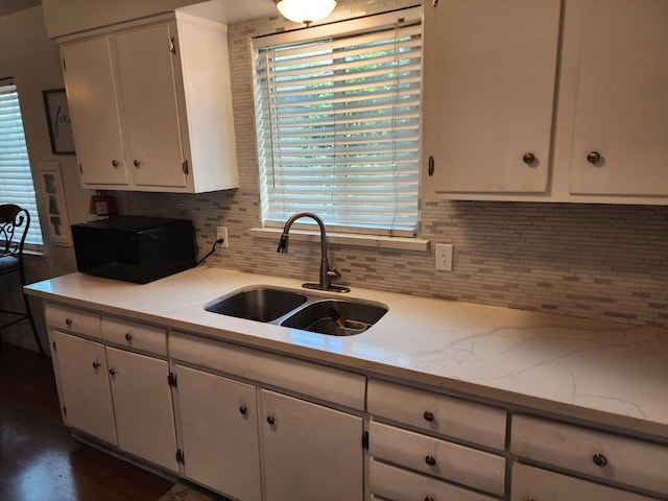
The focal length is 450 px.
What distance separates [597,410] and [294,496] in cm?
112

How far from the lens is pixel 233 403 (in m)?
1.75

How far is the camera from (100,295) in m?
2.08

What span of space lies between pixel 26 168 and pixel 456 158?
3.26 meters

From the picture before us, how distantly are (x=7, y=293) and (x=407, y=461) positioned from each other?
11.6 ft

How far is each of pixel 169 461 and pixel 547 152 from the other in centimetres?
198

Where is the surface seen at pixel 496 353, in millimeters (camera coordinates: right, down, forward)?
(511, 324, 1418)

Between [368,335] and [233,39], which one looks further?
[233,39]

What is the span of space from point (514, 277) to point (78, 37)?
7.70 feet

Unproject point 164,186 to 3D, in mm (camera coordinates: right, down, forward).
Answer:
(-837, -317, 2225)

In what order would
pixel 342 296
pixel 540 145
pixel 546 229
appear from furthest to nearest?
pixel 342 296, pixel 546 229, pixel 540 145

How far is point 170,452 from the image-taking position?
201 centimetres

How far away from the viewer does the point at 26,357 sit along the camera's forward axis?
3.42 m

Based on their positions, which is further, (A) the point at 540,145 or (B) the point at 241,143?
(B) the point at 241,143

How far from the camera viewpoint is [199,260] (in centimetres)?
256

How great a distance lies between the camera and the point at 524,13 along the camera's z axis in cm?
132

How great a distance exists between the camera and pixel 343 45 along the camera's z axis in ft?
6.39

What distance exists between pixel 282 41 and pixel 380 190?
82 centimetres

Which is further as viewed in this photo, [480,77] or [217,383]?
[217,383]

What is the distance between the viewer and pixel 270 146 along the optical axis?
226cm

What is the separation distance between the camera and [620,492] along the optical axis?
116cm

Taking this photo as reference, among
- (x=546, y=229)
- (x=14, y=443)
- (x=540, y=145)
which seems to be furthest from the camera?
(x=14, y=443)

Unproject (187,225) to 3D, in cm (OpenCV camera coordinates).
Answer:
(-81, -14, 249)
